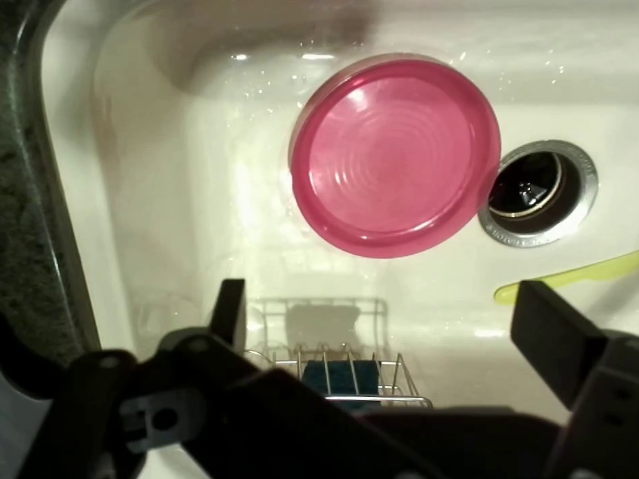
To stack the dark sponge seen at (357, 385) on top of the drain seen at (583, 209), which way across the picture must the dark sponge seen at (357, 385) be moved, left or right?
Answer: right
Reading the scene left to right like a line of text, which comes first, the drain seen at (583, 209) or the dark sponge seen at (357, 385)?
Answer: the dark sponge
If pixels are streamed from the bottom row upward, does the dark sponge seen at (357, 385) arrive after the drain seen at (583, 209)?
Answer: no
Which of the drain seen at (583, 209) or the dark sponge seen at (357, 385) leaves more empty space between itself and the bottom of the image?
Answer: the drain
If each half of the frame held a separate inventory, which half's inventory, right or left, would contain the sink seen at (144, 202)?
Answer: left
